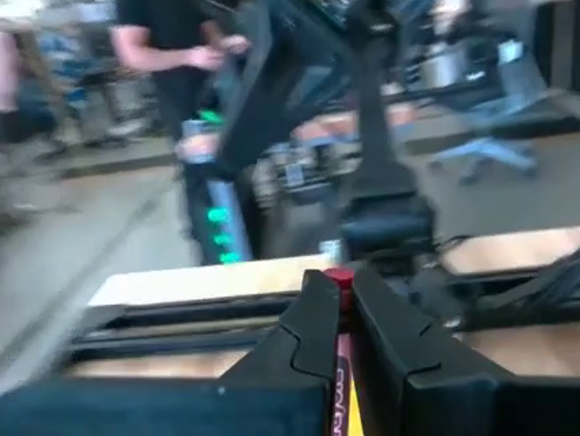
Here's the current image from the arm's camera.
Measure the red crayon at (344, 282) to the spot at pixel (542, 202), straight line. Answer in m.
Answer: 2.78
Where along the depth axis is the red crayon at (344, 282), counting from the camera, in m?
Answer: 0.10
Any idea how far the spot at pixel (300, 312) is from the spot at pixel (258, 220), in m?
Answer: 2.10
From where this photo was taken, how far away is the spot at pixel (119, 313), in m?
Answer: 0.55
